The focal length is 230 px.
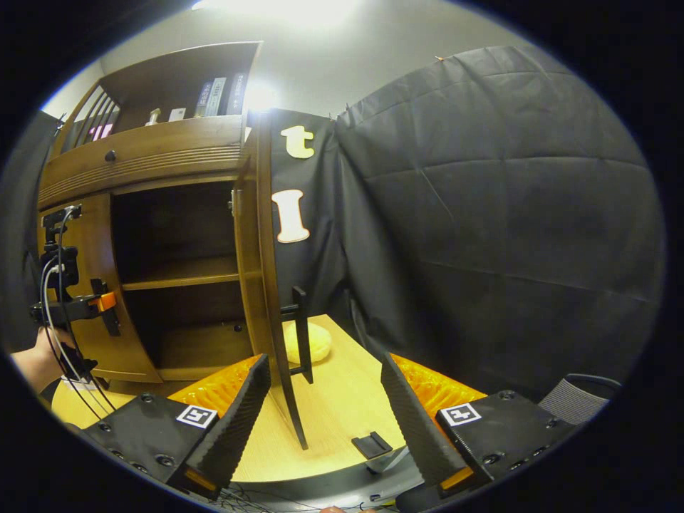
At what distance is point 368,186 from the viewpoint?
3.614ft

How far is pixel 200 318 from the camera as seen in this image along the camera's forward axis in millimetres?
695

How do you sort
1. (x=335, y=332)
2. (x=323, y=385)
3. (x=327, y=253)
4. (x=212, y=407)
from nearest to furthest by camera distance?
(x=212, y=407) < (x=323, y=385) < (x=335, y=332) < (x=327, y=253)

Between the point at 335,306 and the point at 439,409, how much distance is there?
3.696 ft

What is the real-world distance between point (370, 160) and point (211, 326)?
3.589 ft

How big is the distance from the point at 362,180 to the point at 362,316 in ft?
2.660

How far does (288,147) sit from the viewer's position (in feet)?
3.446

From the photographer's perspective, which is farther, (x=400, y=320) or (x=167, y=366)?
(x=400, y=320)

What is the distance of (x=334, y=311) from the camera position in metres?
1.172

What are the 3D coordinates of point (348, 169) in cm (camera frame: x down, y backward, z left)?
(-55.7, -121.1, -4.5)

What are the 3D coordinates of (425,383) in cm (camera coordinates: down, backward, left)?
(7.4, -9.6, -4.5)

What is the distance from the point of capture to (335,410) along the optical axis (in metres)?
0.401

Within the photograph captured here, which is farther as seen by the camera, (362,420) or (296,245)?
(296,245)

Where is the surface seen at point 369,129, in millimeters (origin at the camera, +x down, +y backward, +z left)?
(-758, -1023, -157)

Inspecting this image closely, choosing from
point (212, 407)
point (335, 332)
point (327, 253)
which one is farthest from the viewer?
point (327, 253)

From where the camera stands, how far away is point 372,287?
1108mm

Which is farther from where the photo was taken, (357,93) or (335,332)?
(357,93)

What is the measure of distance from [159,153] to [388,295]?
1.064 metres

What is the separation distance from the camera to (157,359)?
0.405m

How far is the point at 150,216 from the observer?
0.541m

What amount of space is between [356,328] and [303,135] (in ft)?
4.025

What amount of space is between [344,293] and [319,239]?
1.167ft

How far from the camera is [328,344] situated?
60.9cm
